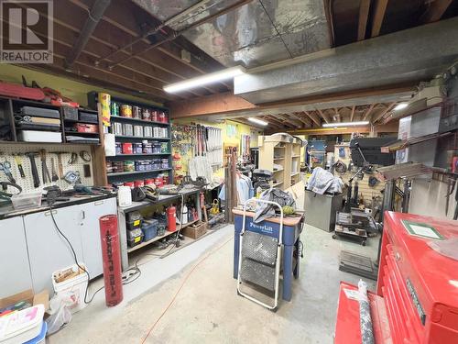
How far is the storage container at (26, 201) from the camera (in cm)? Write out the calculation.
Endpoints: (11, 200), (42, 197)
Physical span: about 31.5 cm
Apparent span = sqrt((42 - 11)^2 + (200 - 197)^2) = 31 px
Focal length: about 190 px
Depth = focal length * physical span / apparent span = 190 * 31.5 / 31 = 193.1 cm
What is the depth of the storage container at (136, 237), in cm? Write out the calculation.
Endpoints: (135, 228), (135, 245)
Physical span: about 25.5 cm
Apparent span = 245 - 228 = 17 px
Depth = focal length * physical span / apparent span = 190 * 25.5 / 17 = 285.0 cm
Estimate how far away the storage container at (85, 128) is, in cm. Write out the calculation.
Endpoints: (74, 127), (98, 129)
Physical span: about 32.9 cm
Apparent span = sqrt((98 - 74)^2 + (129 - 127)^2) = 24 px
Depth = focal length * physical span / apparent span = 190 * 32.9 / 24 = 260.5 cm
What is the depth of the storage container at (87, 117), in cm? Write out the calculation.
Endpoints: (78, 116), (98, 119)
Physical span: about 27.4 cm
Apparent span = sqrt((98 - 78)^2 + (119 - 116)^2) = 20 px
Depth = focal length * physical span / apparent span = 190 * 27.4 / 20 = 260.3 cm
